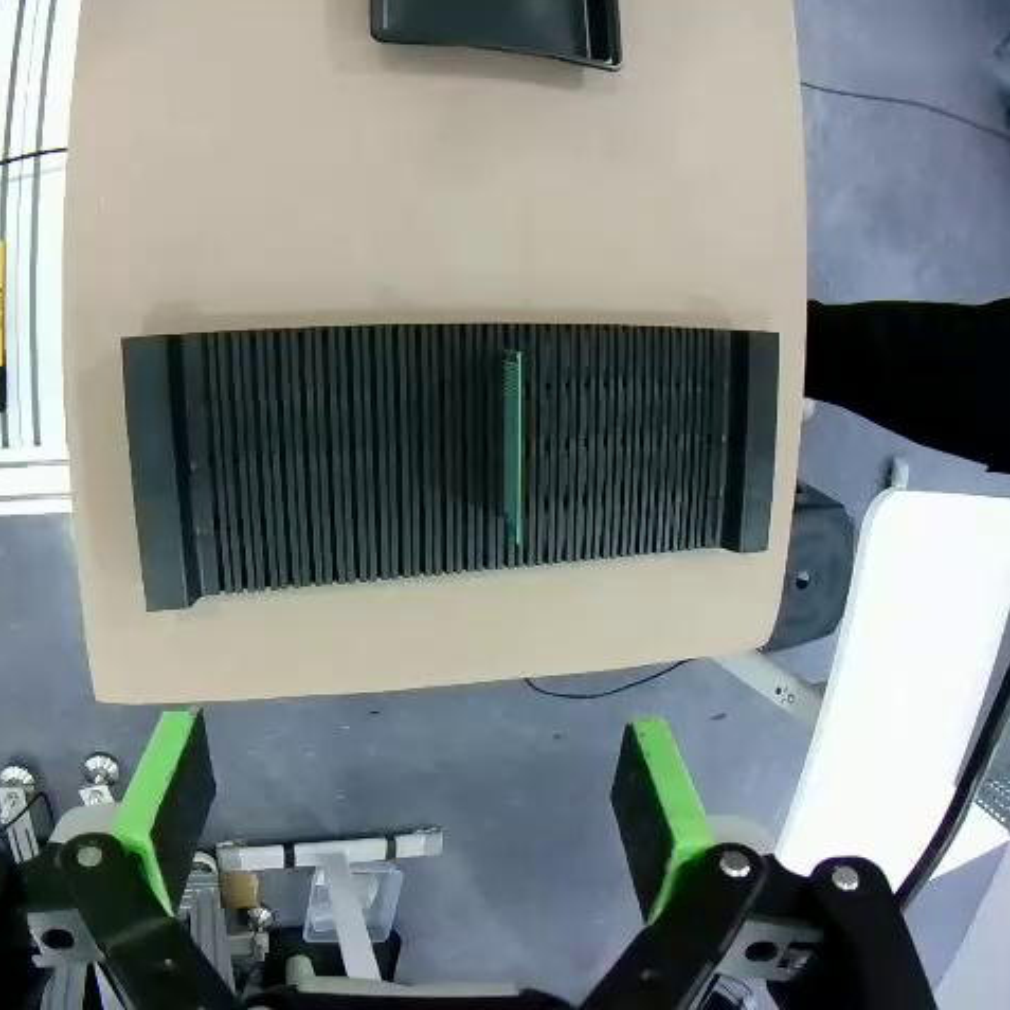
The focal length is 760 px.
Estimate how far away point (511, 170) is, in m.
0.51
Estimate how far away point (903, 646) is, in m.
0.72
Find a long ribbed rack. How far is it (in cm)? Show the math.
Position in the image: (318, 460)
Endpoints: (448, 324), (466, 573)
Apparent size = √((466 − 448)² + (573 − 324)²) = 250 px
Real size ≈ 17.9 cm
Depth = focal length × real size ÷ apparent size = 760 × 17.9 ÷ 250 = 54.4 cm
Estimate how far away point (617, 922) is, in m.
1.92
